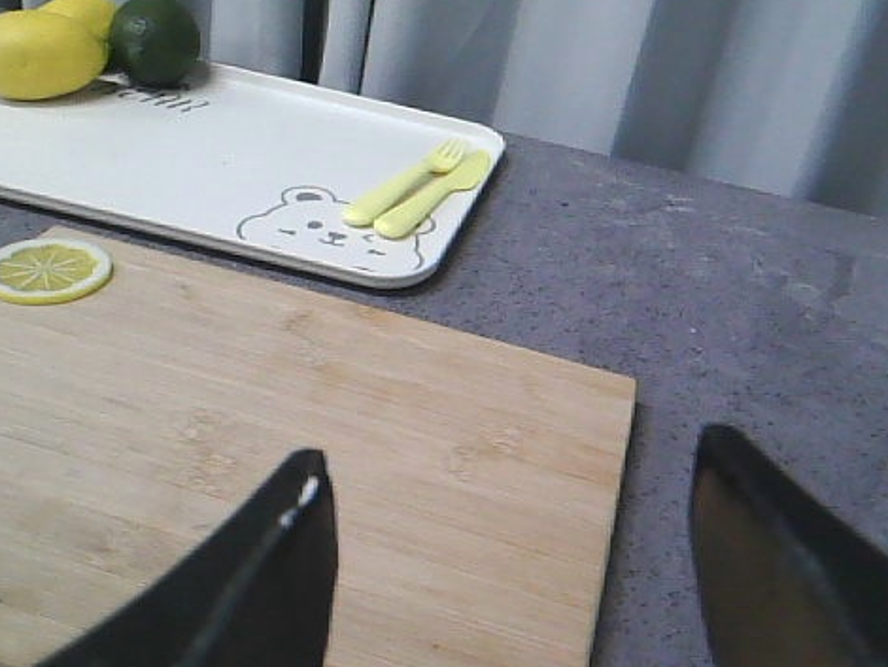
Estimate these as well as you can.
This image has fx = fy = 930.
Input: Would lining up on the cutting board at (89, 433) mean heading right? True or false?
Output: false
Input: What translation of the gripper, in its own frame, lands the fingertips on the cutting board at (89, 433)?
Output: 17.1 cm left, 13.0 cm down, 22.9 cm forward
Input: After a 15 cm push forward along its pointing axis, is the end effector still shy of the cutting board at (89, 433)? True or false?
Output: true
